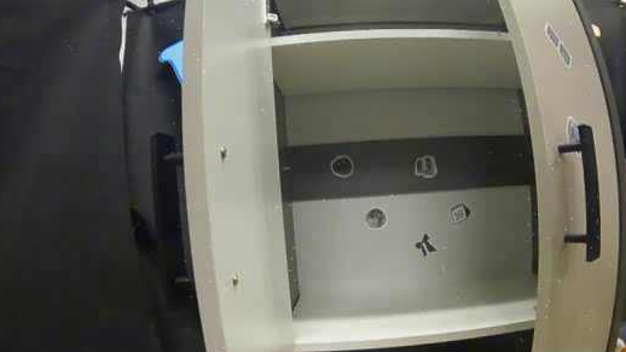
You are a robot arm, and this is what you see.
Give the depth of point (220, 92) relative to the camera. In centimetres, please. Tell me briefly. Point (220, 92) has a depth from the camera of 25.6 cm.
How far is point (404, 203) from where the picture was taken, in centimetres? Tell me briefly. The range from the camera to point (404, 203) is 70.9 cm.
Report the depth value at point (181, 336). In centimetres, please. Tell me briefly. The range from the camera to point (181, 336) is 98.8 cm.
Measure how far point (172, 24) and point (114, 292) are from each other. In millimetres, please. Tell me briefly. The vector from point (172, 24) to point (114, 292) has a length of 919 mm.
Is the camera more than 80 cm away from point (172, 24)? Yes.
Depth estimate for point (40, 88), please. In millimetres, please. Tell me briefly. Looking through the camera, point (40, 88) is about 742 mm away.
